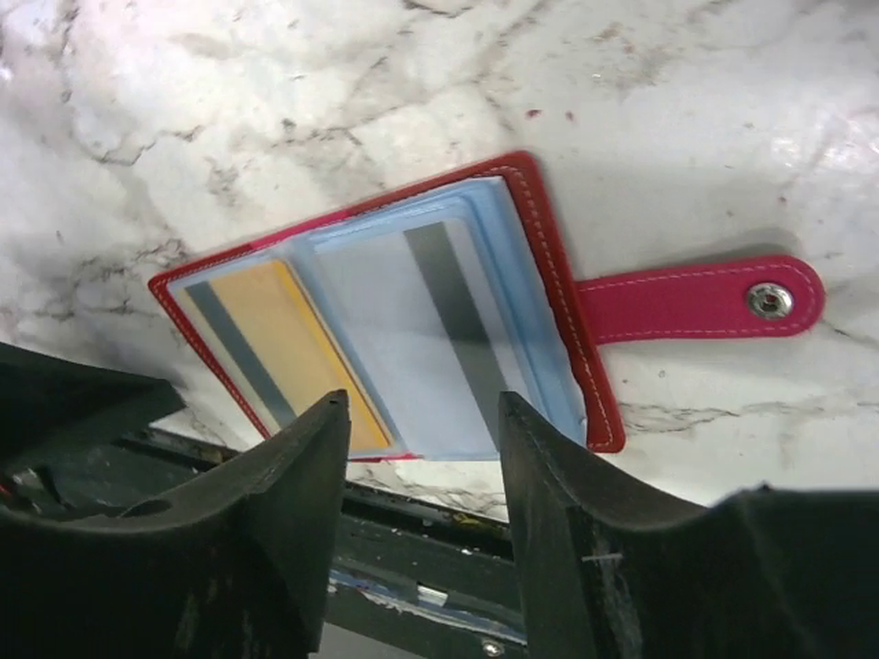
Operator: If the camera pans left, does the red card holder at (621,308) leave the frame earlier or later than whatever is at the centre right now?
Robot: earlier
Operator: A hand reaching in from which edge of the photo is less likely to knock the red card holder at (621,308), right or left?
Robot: left
